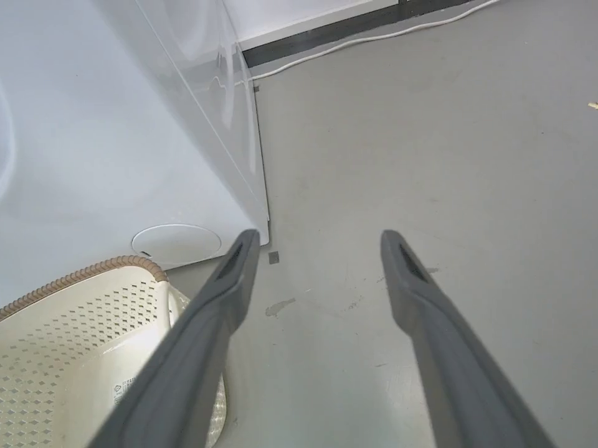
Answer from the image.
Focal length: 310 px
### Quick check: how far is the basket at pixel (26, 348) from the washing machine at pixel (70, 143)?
0.317 metres

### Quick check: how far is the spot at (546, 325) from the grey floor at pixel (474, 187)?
0.216 metres

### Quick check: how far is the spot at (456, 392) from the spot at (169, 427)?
0.054 metres

